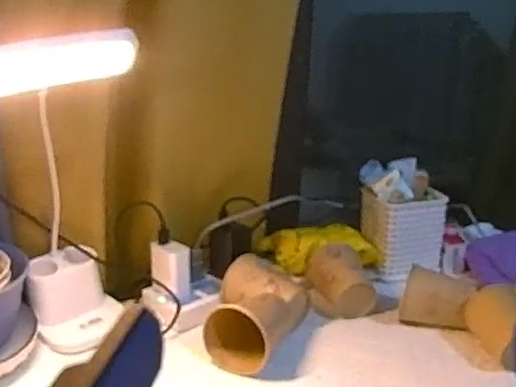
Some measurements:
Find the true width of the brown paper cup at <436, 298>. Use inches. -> 2.8
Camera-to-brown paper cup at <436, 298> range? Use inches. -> 21.6
